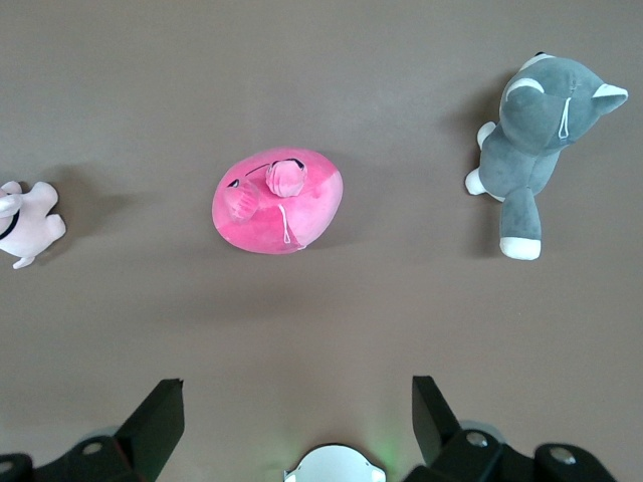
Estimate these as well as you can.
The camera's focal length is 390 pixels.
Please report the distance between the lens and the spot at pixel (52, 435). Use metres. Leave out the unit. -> 0.735
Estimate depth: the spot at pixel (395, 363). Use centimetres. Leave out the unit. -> 69.0
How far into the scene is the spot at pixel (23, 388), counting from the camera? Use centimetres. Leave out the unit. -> 71.6
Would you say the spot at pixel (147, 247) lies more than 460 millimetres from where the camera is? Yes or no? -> Yes
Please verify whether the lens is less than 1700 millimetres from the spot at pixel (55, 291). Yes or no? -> Yes
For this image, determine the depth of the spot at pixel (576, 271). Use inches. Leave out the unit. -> 25.5
